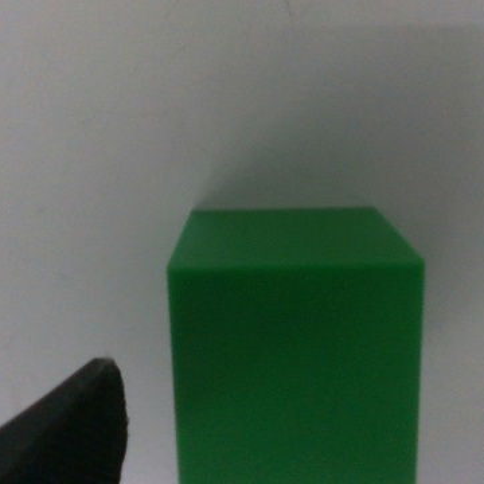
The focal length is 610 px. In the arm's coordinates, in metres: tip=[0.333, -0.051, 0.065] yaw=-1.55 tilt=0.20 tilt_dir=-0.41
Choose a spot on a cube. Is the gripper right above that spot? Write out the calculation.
Cube: at (295, 342)
Going straight down, the gripper lands at: (307, 409)
Error right in the picture ≈ -0.003 m
Error up in the picture ≈ 0.015 m
Picture right, in the arm's axes = (cos(yaw), sin(yaw)) = (cos(-1.55), sin(-1.55)) = (0.021, -1.000)
Picture up, in the arm's axes = (-sin(yaw), cos(yaw)) = (1.000, 0.021)
Move = error right × picture right + error up × picture up = -0.003 × (0.021, -1.000) + 0.015 × (1.000, 0.021) = (0.015, 0.003) m
Goal = tip + move = (0.333, -0.051) + (0.015, 0.003) = (0.348, -0.048) m
Length of the move = √(0.015² + 0.003²) = 0.015 m
Lined up (within 0.02 m)? 0.015 < 0.02, so yes
